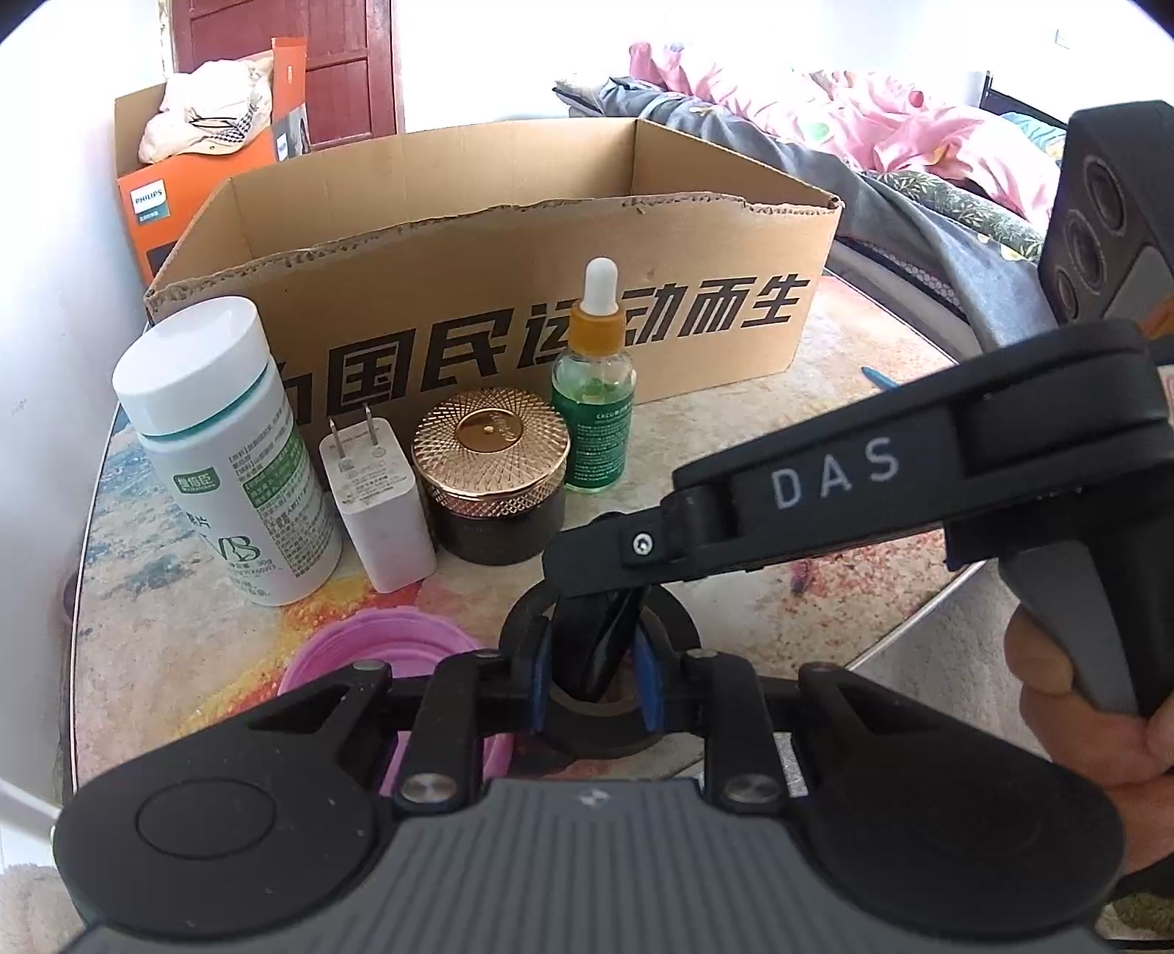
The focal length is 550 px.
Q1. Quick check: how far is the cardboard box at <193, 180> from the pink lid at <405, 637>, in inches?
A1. 51.3 inches.

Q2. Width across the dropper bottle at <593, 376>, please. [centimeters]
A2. 3.1 centimeters.

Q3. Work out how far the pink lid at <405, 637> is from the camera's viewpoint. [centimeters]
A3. 16.7 centimeters.

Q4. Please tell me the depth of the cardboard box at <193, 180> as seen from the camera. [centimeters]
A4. 82.0 centimeters.

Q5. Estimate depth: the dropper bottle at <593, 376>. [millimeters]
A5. 195 millimeters.

